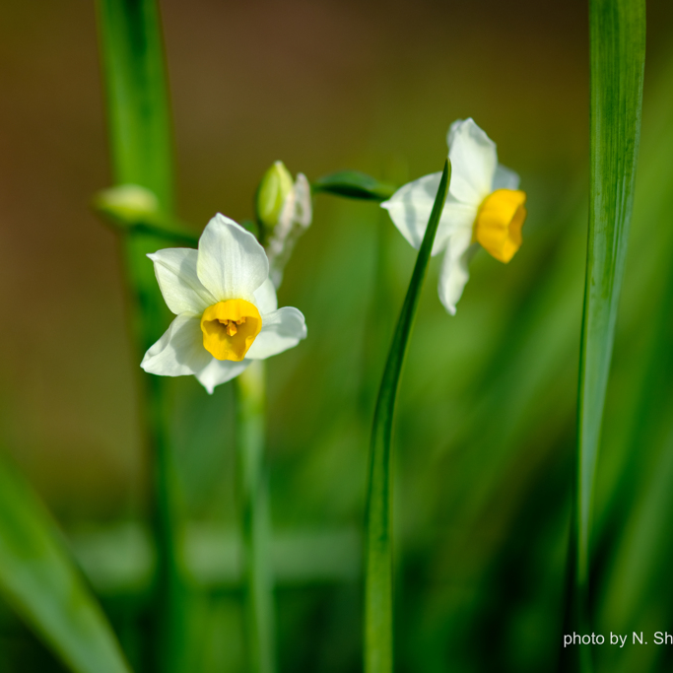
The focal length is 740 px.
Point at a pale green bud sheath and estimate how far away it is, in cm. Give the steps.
Location: (271, 198)
Endpoints: (261, 239), (281, 162)
Apparent span = sqrt((281 - 261)**2 + (239 - 162)**2) = 80 px
True span ~ 1.6 cm
Depth = focal length * true span / apparent span = 740 * 1.6 / 80 = 14.8 cm
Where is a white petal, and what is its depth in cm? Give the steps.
Location: (420, 211)
Endpoints: (383, 202), (472, 223)
Apparent span = sqrt((472 - 383)**2 + (223 - 202)**2) = 91 px
True span ~ 1.9 cm
Depth = focal length * true span / apparent span = 740 * 1.9 / 91 = 15.5 cm
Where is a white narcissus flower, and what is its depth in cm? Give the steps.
Location: (463, 208)
Endpoints: (447, 310), (481, 129)
Apparent span = sqrt((481 - 447)**2 + (310 - 129)**2) = 184 px
True span ~ 3.8 cm
Depth = focal length * true span / apparent span = 740 * 3.8 / 184 = 15.3 cm
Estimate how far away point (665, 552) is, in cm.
21.9
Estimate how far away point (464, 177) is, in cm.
15.3
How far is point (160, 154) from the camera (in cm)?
19.4
